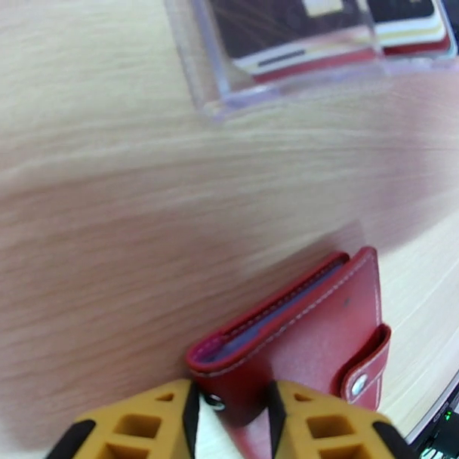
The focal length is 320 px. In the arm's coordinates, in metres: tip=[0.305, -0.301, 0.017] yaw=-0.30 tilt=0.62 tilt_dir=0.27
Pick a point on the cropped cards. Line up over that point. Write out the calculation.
Cropped cards: at (288, 31)
Where the gripper would land: (236, 390)
Gap right in the picture ≈ 0.002 m
Gap up in the picture ≈ 0.100 m
Picture right, in the arm's axes = (cos(yaw), sin(yaw)) = (cos(-0.30), sin(-0.30)) = (0.955, -0.296)
Picture up, in the arm's axes = (-sin(yaw), cos(yaw)) = (0.296, 0.955)
Move = gap right × picture right + gap up × picture up = 0.002 × (0.955, -0.296) + 0.100 × (0.296, 0.955) = (0.032, 0.095) m
Goal = tip + move = (0.305, -0.301) + (0.032, 0.095) = (0.337, -0.206) m
Length of the move = √(0.032² + 0.095²) = 0.100 m
Lined up to begin with (within 0.02 m)? 0.100 ≥ 0.02, so no
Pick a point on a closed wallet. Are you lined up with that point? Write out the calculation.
Closed wallet: at (301, 324)
Where the gripper would land: (236, 390)
Gap right in the picture ≈ 0.019 m
Gap up in the picture ≈ 0.022 m
Picture right, in the arm's axes = (cos(yaw), sin(yaw)) = (cos(-0.30), sin(-0.30)) = (0.955, -0.296)
Picture up, in the arm's axes = (-sin(yaw), cos(yaw)) = (0.296, 0.955)
Move = gap right × picture right + gap up × picture up = 0.019 × (0.955, -0.296) + 0.022 × (0.296, 0.955) = (0.025, 0.015) m
Goal = tip + move = (0.305, -0.301) + (0.025, 0.015) = (0.330, -0.286) m
Length of the move = √(0.025² + 0.015²) = 0.029 m
Lined up (within 0.02 m)? 0.029 ≥ 0.02, so no
